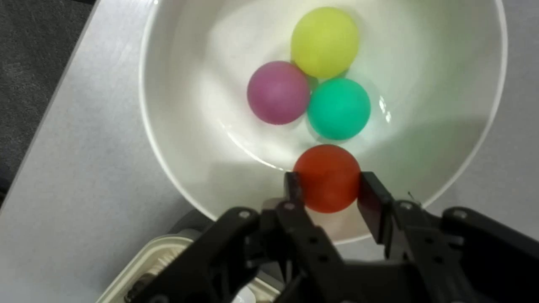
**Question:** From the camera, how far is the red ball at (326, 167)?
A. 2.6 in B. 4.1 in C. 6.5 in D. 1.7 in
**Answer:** C

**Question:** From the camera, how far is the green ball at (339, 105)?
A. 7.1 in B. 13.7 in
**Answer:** A

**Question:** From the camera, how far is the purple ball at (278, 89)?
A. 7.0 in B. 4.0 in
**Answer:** A

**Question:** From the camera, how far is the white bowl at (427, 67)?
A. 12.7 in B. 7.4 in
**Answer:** B

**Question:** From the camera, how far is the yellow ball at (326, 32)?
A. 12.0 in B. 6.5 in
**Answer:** B

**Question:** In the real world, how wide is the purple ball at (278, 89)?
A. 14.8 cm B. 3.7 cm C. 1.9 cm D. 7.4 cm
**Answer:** B

